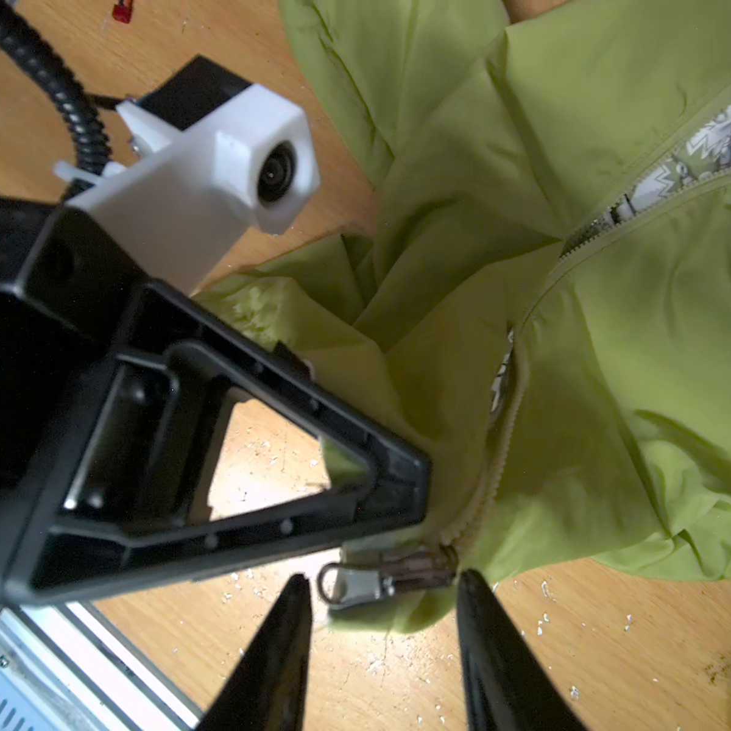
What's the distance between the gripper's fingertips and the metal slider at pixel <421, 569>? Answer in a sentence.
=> Measured at the fingertips, my distance to the metal slider at pixel <421, 569> is 0.013 m.
